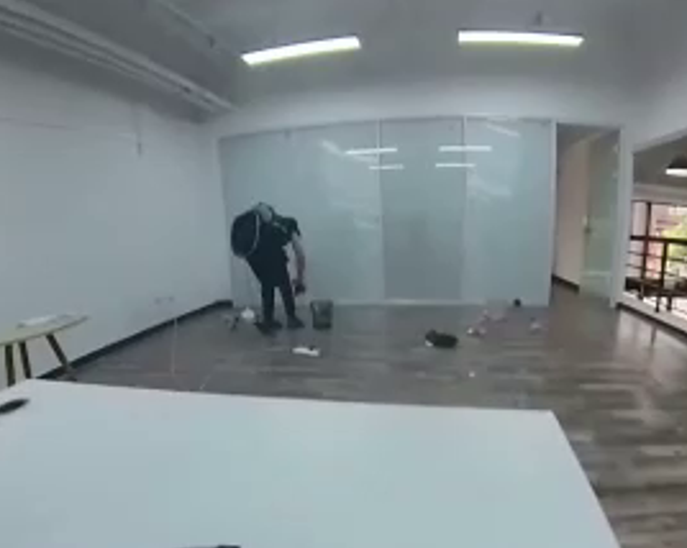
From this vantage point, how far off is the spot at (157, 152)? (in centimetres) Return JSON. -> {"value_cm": 430}
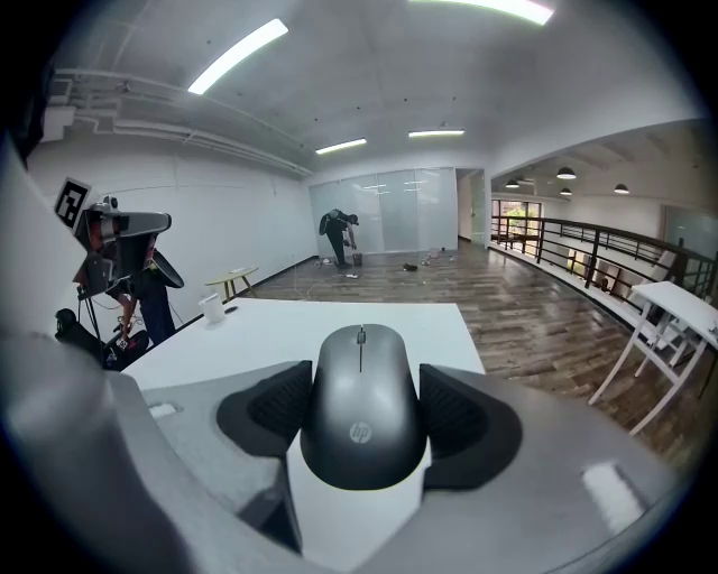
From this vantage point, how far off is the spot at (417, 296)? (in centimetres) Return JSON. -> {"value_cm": 211}
